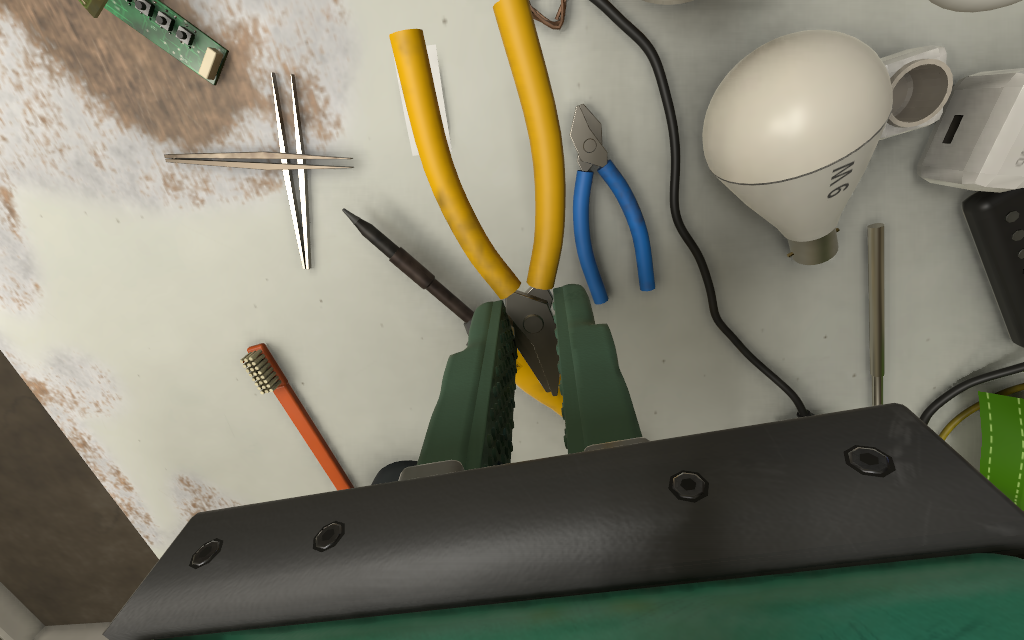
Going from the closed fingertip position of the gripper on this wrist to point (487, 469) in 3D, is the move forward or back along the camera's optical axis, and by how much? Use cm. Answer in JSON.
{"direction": "back", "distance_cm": 8.6}

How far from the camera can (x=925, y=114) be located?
19.9cm

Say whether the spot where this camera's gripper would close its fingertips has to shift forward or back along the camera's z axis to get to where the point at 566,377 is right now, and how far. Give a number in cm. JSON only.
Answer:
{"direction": "back", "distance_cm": 5.0}

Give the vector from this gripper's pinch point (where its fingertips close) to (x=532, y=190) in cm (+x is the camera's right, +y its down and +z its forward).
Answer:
(0.4, -7.2, 9.3)

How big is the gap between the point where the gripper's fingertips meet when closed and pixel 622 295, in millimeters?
133

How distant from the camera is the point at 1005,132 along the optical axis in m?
0.188

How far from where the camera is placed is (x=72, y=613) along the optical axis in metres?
1.787

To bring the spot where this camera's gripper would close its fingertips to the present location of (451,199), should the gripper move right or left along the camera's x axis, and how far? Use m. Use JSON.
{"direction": "left", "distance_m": 0.025}

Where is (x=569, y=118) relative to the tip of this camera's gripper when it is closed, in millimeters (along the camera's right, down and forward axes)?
(22, -105, 77)

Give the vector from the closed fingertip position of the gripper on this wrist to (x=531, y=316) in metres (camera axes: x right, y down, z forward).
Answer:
(-0.001, -0.001, -0.009)

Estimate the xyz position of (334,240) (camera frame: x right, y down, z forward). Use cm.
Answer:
(-10.7, -4.8, 26.4)

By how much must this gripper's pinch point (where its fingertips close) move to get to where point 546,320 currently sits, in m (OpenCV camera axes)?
(0.004, 0.001, -0.008)

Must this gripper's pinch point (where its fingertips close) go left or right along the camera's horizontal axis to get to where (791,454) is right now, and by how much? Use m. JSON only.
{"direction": "right", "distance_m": 0.027}

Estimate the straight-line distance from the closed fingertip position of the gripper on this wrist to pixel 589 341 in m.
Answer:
0.043

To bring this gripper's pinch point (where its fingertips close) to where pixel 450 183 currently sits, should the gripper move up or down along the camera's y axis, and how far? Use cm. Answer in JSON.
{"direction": "up", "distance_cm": 3.9}

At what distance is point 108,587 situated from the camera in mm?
1699

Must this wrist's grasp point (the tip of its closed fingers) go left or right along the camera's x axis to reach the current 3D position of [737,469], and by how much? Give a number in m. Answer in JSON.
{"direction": "right", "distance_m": 0.021}

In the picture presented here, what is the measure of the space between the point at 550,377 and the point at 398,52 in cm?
10.7
